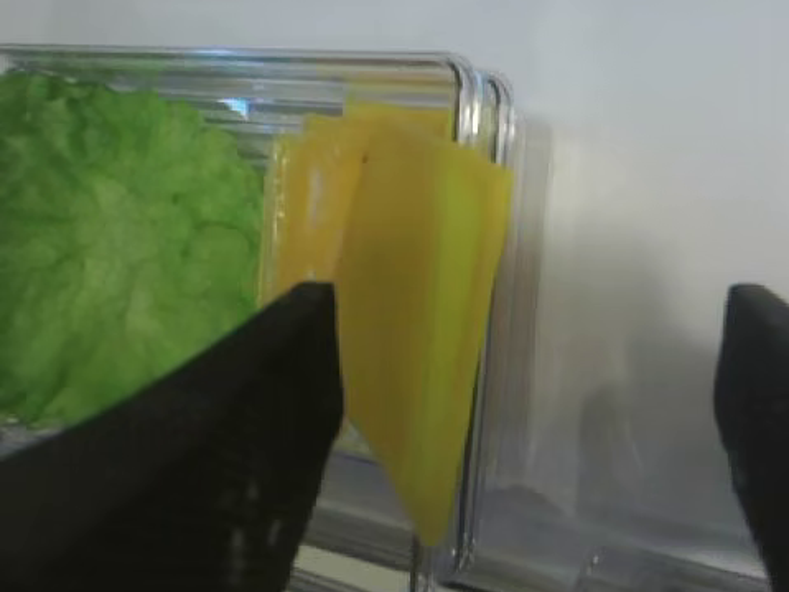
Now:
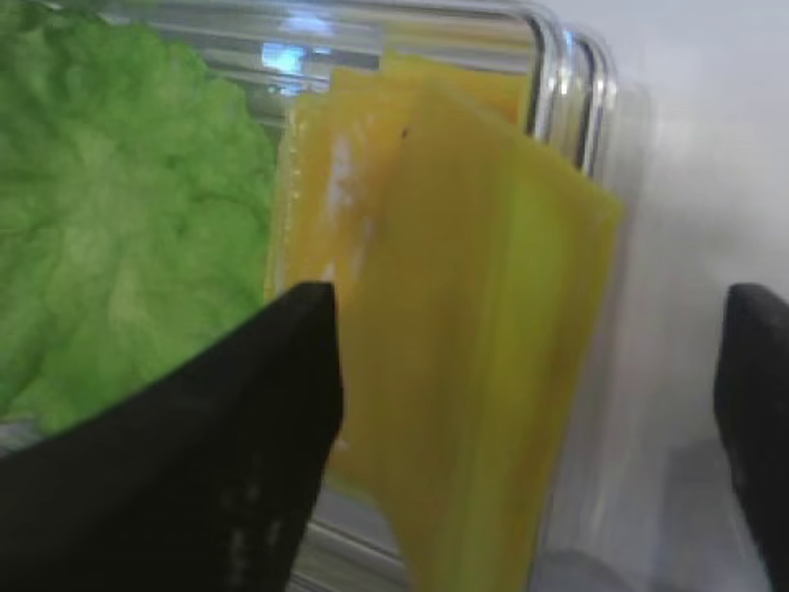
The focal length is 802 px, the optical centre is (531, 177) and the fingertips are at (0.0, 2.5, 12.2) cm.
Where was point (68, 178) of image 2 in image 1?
[87, 219]
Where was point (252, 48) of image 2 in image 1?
[239, 105]
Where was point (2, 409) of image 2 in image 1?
[33, 416]
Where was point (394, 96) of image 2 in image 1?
[355, 130]
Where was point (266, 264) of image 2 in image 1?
[258, 274]
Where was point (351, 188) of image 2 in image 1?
[325, 205]
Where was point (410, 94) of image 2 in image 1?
[367, 128]
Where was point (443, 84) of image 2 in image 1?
[393, 120]
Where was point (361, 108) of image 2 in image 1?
[330, 141]
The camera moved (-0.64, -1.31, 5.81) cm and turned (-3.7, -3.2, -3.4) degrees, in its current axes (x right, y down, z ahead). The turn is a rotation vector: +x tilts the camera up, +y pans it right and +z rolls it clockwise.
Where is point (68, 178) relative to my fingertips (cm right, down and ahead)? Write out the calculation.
Same point in image 1: (87, 219)
Lens distortion: small
Without the rotation = (87, 219) rotated by (3.7, 3.2, 3.4) degrees = (144, 142)
Parallax in x = 144 - 68 = 76 px
Pixels from centre = 144 - 531 = -387 px
Depth = (focal length × move right - pixels from centre × move ahead) / parallax = (802 × (-0.64) - (-387) × 5.81) / 76 = (-513.28 - (-2248.47)) / 76 = 1735.19 / 76 = 22.8 cm
Right of the camera = (x - centre x) × depth / focal length = (68 - 531) × 22.8 / 802 = -13.2 cm
Down from the camera = (y - centre y) × depth / focal length = (178 - 177) × 22.8 / 802 = 0.0 cm
Offset = (right, down, depth) - fingertips = (-13.2, 0.0, 22.8) - (0.0, 2.5, 12.2) = (-13.2, -2.5, 10.6) cm
Is that point where the fingertips would close? no
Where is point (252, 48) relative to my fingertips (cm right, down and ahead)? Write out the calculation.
Same point in image 1: (239, 105)
Lens distortion: small
Without the rotation = (239, 105) rotated by (3.7, 3.2, 3.4) degrees = (293, 38)
Parallax in x = 293 - 252 = 41 px
Pixels from centre = 293 - 531 = -238 px
Depth = (focal length × move right - pixels from centre × move ahead) / parallax = (802 × (-0.64) - (-238) × 5.81) / 41 = (-513.28 - (-1382.78)) / 41 = 869.5 / 41 = 21.2 cm
Right of the camera = (x - centre x) × depth / focal length = (252 - 531) × 21.2 / 802 = -7.4 cm
Down from the camera = (y - centre y) × depth / focal length = (48 - 177) × 21.2 / 802 = -3.4 cm
Offset = (right, down, depth) - fingertips = (-7.4, -3.4, 21.2) - (0.0, 2.5, 12.2) = (-7.4, -5.9, 9.0) cm
Is that point where the fingertips would close? no
